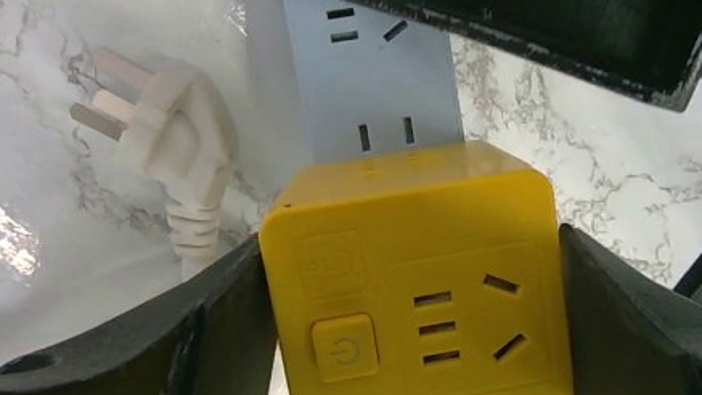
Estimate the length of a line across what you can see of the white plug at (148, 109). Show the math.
Actual span ≈ 5.7 cm
Endpoints: (104, 49), (221, 207)
Apparent span = √((221 − 104)² + (207 − 49)²) = 197 px
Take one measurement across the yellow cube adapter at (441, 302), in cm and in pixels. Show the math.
Actual span ≈ 5.7 cm
Endpoints: (277, 332), (560, 281)
Apparent span = √((560 − 277)² + (332 − 281)²) = 288 px
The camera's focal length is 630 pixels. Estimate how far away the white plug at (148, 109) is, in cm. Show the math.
Depth = focal length × actual span ÷ apparent span = 630 × 5.7 ÷ 197 = 18.2 cm
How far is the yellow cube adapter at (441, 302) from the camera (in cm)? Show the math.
Depth = focal length × actual span ÷ apparent span = 630 × 5.7 ÷ 288 = 12.5 cm
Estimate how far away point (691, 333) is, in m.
0.09
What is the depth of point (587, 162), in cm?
27.1
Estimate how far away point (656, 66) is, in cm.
12.8
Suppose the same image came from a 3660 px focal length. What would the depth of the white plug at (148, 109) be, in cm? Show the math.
Depth = focal length × actual span ÷ apparent span = 3660 × 5.7 ÷ 197 = 105.9 cm
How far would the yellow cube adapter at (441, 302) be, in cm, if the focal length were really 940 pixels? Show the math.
Depth = focal length × actual span ÷ apparent span = 940 × 5.7 ÷ 288 = 18.6 cm
